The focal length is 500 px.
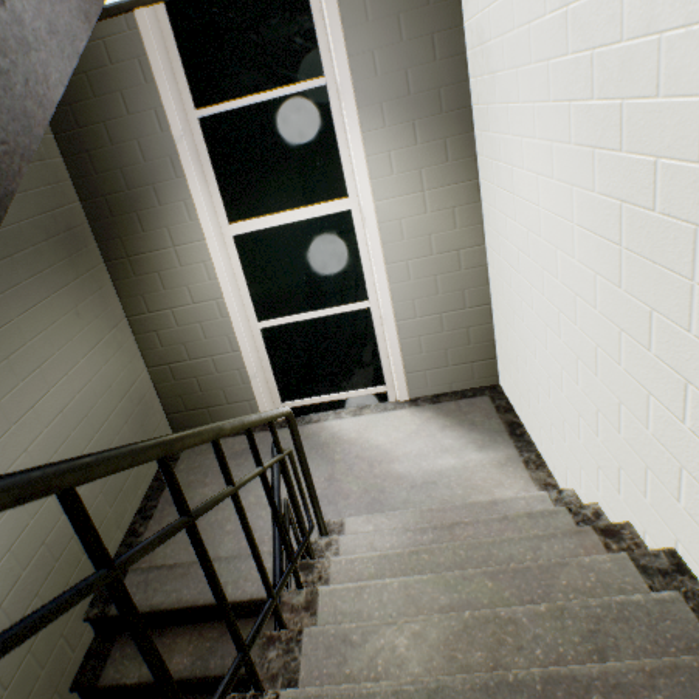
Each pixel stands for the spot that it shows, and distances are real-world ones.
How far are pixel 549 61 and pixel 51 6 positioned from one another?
6.24 feet

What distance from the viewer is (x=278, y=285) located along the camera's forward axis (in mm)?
4182

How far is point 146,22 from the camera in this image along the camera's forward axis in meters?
3.11

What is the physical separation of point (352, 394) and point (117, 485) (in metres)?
2.12

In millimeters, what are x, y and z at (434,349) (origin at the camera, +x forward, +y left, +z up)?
(4270, -699, 13)

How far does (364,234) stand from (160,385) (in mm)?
2257

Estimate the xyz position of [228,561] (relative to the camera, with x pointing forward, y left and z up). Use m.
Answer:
(3.19, 0.78, -1.35)

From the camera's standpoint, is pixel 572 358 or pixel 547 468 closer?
pixel 572 358

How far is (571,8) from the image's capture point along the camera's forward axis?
1834 millimetres

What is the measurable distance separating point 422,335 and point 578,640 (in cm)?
282

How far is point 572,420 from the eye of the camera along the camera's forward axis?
278 centimetres

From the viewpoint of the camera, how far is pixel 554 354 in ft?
9.35

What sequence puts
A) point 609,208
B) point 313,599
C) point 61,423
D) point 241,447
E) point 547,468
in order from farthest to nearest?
point 241,447 > point 547,468 > point 61,423 > point 313,599 > point 609,208

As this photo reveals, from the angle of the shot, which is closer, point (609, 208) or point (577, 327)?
point (609, 208)

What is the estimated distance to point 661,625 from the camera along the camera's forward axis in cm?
157

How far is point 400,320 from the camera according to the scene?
4.15 meters

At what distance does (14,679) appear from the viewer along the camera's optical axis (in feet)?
7.98

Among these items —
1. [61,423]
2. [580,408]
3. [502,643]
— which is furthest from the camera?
[61,423]

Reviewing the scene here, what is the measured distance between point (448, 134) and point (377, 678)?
10.7 ft

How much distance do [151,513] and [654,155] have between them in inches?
147

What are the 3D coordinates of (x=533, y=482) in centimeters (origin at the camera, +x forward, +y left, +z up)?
(335, -116, -84)

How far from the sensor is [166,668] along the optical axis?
0.98 meters

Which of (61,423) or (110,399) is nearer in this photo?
(61,423)
